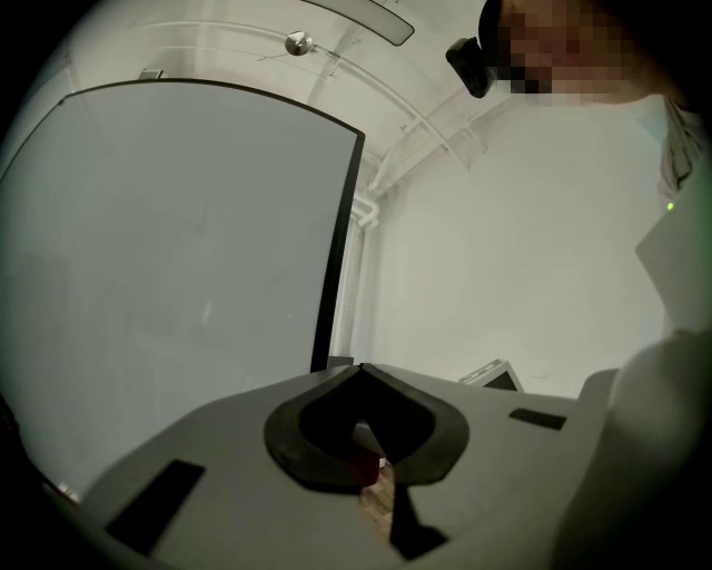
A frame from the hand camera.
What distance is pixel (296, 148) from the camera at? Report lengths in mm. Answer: About 229 millimeters
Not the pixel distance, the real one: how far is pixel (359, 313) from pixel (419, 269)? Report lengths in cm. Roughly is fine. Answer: About 86 centimeters
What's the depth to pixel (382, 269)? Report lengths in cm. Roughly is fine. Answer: About 221 centimeters
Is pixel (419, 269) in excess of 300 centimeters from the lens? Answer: No
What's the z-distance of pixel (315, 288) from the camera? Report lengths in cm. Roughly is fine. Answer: About 20 centimeters
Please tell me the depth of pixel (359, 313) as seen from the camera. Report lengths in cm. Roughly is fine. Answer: About 201 centimeters
